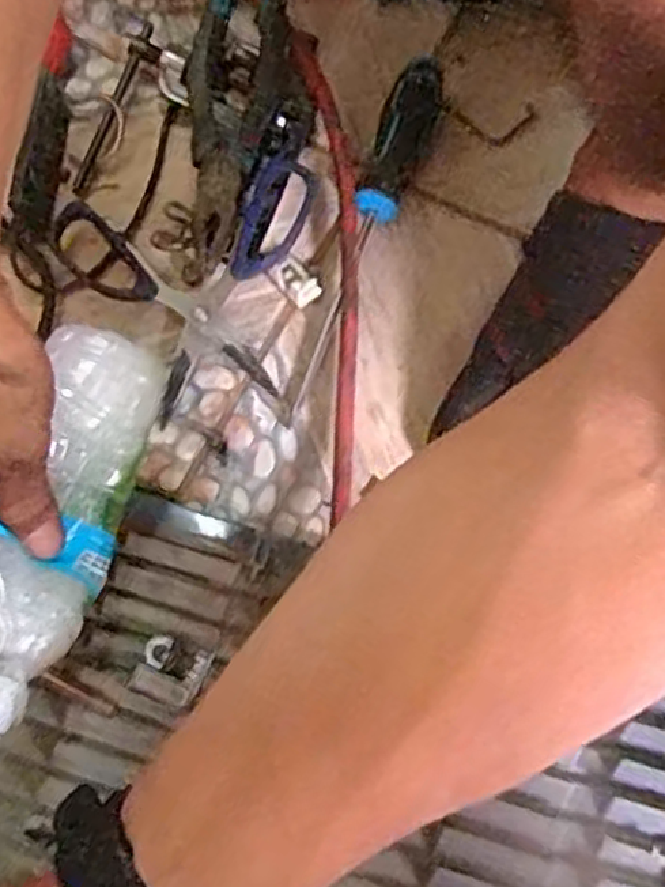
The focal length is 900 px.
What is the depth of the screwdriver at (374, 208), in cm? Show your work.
Edge pixels: (418, 58), (300, 408)
Real size parallel to the image plane ≈ 22.6 cm
Size in the image = √((418 − 300)² + (408 − 58)²) = 369 px
Depth = focal length × real size ÷ size in the image = 900 × 22.6 ÷ 369 = 55.1 cm
